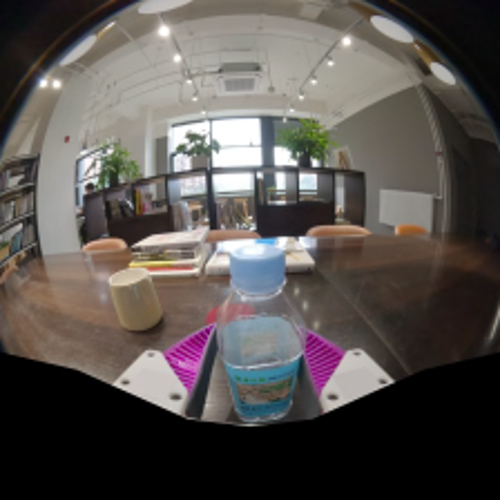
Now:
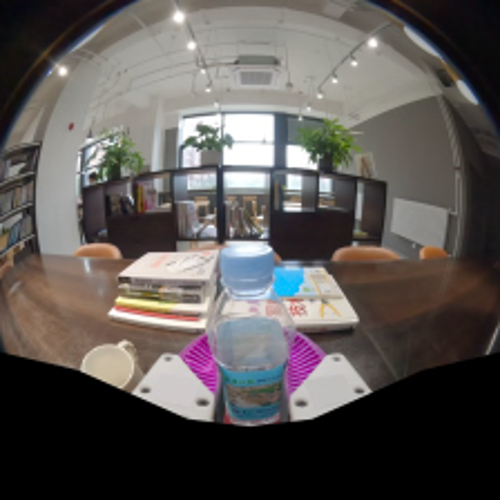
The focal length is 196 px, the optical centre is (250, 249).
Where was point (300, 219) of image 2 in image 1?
[284, 212]
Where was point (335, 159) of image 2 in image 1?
[313, 155]
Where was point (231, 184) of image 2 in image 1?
[220, 186]
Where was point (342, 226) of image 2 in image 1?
[323, 215]
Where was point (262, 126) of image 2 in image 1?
[248, 129]
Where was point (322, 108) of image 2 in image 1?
[305, 108]
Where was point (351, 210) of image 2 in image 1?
[331, 201]
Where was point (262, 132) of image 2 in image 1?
[248, 136]
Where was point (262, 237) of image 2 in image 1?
[251, 230]
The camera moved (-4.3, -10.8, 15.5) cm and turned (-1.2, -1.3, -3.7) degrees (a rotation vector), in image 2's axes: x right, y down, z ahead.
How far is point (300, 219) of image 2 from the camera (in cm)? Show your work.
In image 1: (284, 212)
Lens distortion: small
With the camera's turn undone = (284, 212) rotated by (1.2, 1.3, 3.7) degrees = (291, 210)
Parallax in x = 291 - 300 = -9 px, too small to triangulate
Depth: about 149.6 cm
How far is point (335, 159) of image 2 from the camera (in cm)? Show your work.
In image 1: (313, 155)
Lens distortion: too large to triangulate
Depth: about 150.1 cm
